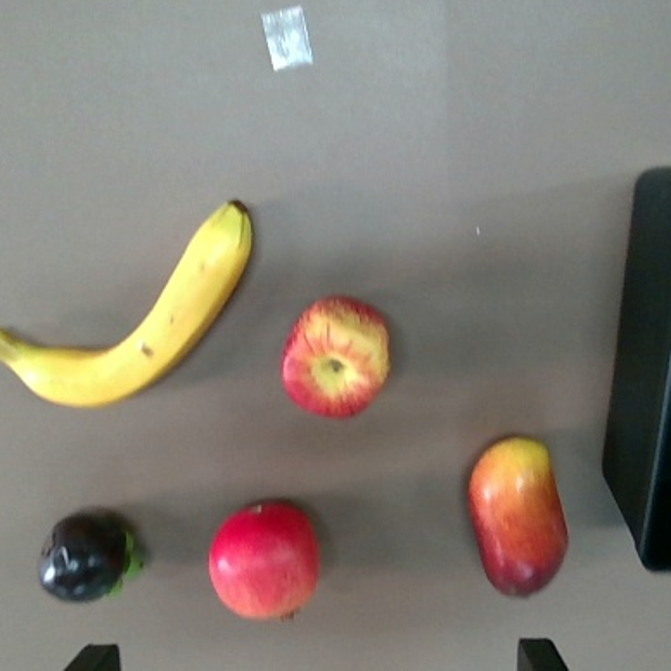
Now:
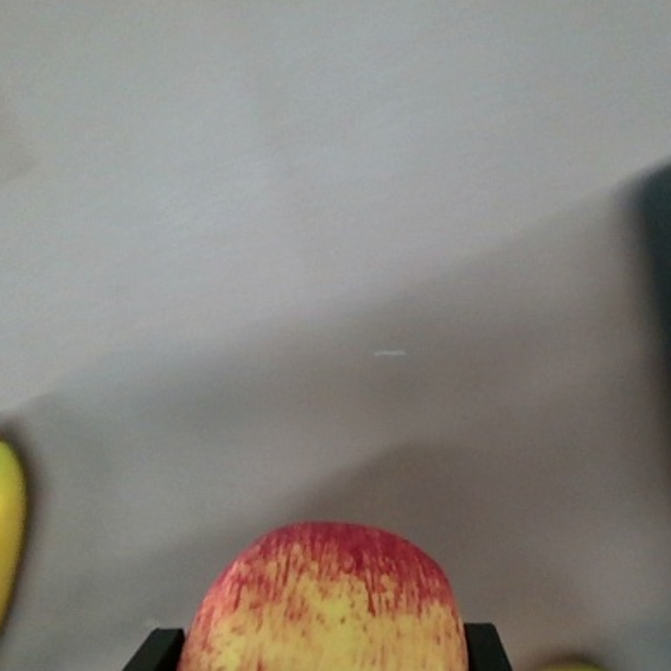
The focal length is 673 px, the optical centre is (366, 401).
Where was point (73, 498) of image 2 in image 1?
[272, 264]
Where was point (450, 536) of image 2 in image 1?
[477, 347]
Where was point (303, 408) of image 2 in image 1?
[419, 249]
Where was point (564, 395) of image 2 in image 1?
[567, 283]
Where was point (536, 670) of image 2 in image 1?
[501, 440]
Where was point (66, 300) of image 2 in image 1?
[305, 146]
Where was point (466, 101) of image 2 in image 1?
[567, 96]
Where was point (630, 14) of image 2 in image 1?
out of view
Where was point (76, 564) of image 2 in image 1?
[261, 304]
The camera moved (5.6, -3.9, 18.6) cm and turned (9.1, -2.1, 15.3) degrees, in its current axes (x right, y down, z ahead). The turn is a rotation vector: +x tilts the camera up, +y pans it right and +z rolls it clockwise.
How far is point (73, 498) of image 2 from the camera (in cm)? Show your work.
Match in image 1: (272, 264)
Lens distortion: small
With the camera's turn undone = (272, 264) rotated by (-9.1, 2.1, -15.3) degrees = (280, 397)
Shift in x = 280 − 73 = 207 px
Pixels from centre = 280 − 366 = -86 px
Depth = (focal length × move right − pixels from centre × move ahead) / shift = (673 × 5.6 − (-86) × 18.6) / 207 = (3768.8 − (-1599.6)) / 207 = 5368.4 / 207 = 25.9 cm
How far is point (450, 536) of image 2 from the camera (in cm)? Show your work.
Match in image 1: (477, 347)
Lens distortion: small
With the camera's turn undone = (477, 347) rotated by (-9.1, 2.1, -15.3) degrees = (498, 422)
Shift in y = 422 − 536 = -114 px
Pixels from centre = 422 − 401 = 21 px
Depth = (focal length × move down − pixels from centre × move ahead) / shift = (673 × (-3.9) − 21 × 18.6) / (-114) = (-2624.7 − 390.6) / (-114) = -3015.3 / (-114) = 26.5 cm
